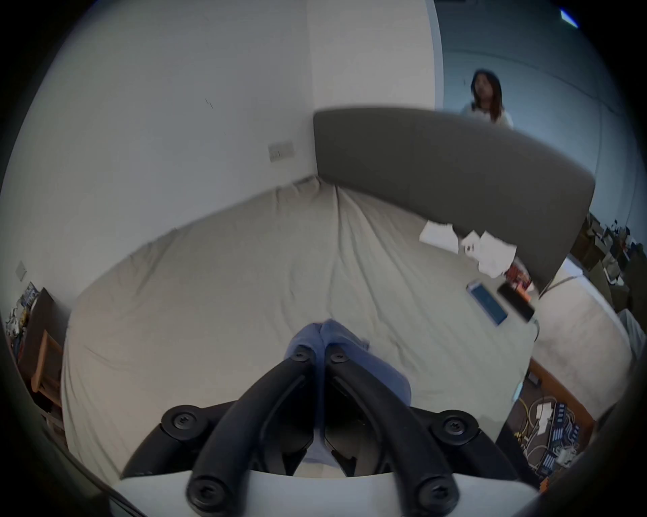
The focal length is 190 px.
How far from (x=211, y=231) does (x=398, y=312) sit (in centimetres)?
86.5

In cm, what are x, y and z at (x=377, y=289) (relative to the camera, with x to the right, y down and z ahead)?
(14.6, 8.1, 50.4)

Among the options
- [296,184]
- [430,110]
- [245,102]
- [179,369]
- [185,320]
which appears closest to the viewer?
[179,369]

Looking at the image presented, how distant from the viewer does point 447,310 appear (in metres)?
0.426

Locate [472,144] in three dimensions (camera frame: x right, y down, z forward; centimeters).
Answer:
(51.5, -40.0, 45.4)

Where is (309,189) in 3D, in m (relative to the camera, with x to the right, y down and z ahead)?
(-0.086, -0.420, 1.096)

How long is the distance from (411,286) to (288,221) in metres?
0.564

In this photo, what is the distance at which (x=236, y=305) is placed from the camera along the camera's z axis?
48.8 centimetres

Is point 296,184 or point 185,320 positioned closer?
point 185,320

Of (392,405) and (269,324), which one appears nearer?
(392,405)

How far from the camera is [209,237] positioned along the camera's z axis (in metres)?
0.776

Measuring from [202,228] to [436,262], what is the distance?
3.428 feet

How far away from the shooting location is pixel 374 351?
37.4 cm

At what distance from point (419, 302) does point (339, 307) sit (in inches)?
8.44

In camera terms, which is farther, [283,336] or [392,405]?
[283,336]

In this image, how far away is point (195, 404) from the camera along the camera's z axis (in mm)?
274

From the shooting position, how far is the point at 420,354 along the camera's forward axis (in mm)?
352

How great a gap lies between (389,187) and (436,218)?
0.276 meters

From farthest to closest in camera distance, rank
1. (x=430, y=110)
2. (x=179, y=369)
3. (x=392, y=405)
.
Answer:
(x=430, y=110), (x=179, y=369), (x=392, y=405)

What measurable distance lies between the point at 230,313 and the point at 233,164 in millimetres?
892

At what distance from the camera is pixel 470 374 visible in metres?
0.291

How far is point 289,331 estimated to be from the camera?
1.393 ft

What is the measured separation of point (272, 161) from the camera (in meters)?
1.090
